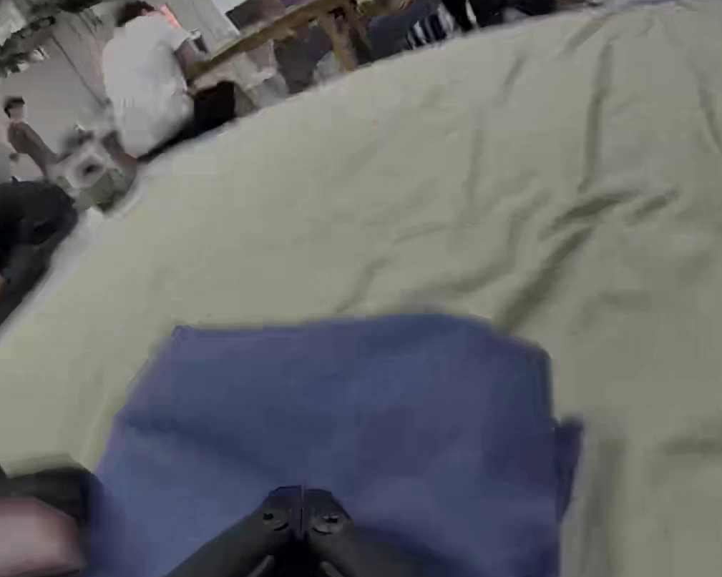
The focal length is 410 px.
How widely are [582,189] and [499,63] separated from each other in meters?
0.402

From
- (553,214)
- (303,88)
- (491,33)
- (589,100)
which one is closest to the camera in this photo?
(553,214)

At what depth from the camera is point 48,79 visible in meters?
5.229

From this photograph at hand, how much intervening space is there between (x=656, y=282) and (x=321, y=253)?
9.81 inches

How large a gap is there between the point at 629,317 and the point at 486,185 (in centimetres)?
16.9

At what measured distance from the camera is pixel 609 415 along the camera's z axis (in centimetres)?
14.9

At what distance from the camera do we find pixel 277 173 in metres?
0.563

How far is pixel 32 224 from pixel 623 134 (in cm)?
162.5

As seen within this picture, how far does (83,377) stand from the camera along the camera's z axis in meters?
0.361

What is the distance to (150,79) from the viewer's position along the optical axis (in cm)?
146.8

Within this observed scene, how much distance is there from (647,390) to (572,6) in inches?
144.31

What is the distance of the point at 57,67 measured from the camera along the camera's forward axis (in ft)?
17.553

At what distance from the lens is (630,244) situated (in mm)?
212

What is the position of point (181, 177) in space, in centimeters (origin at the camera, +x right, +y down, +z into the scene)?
(-44.0, -28.4, 92.6)

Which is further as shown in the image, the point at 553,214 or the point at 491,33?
the point at 491,33

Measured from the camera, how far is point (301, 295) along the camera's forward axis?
1.000 feet

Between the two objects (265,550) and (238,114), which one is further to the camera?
(238,114)

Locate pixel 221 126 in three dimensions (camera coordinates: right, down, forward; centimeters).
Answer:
(-64.7, -78.5, 177.6)

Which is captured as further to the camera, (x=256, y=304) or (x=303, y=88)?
(x=303, y=88)

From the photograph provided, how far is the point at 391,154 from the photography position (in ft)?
1.443

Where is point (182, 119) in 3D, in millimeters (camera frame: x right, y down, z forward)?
(-764, -765, 1586)

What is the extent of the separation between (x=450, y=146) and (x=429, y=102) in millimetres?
173

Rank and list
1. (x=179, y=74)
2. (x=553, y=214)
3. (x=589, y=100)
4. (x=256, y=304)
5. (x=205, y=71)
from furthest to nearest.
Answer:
1. (x=205, y=71)
2. (x=179, y=74)
3. (x=589, y=100)
4. (x=256, y=304)
5. (x=553, y=214)
